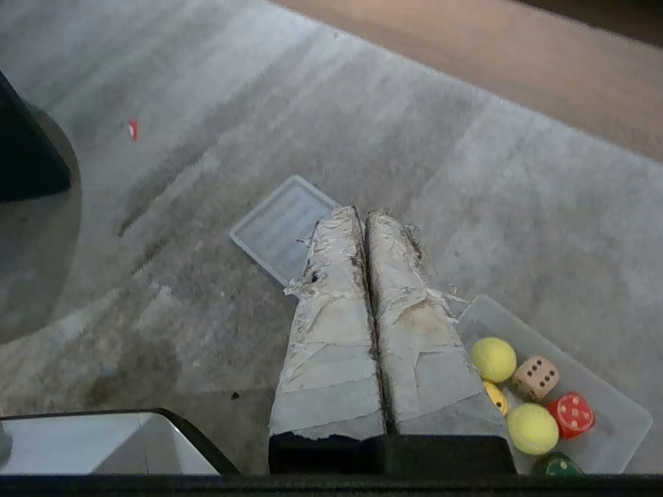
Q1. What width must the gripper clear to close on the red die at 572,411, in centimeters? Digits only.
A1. 4.9

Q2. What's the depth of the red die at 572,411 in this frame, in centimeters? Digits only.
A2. 58.7

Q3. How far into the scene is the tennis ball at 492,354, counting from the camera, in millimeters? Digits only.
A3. 627

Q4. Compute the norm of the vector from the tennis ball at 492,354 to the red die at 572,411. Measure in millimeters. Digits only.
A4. 122

